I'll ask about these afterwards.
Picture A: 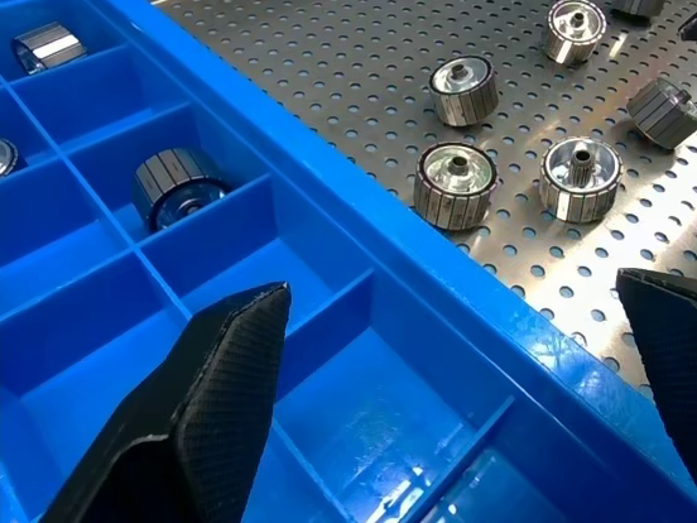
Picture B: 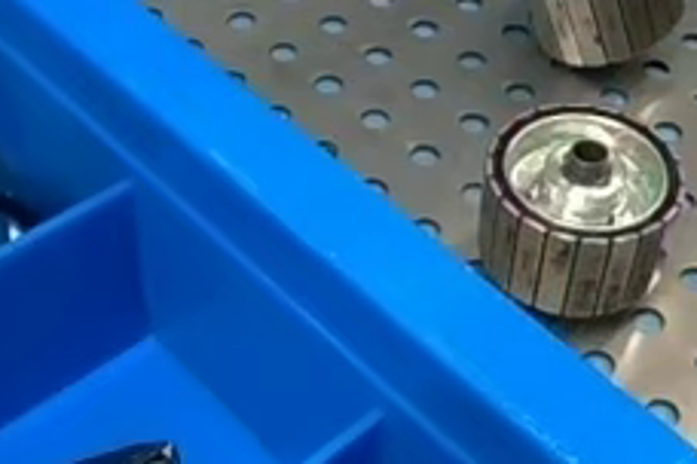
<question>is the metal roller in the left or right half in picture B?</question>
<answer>right</answer>
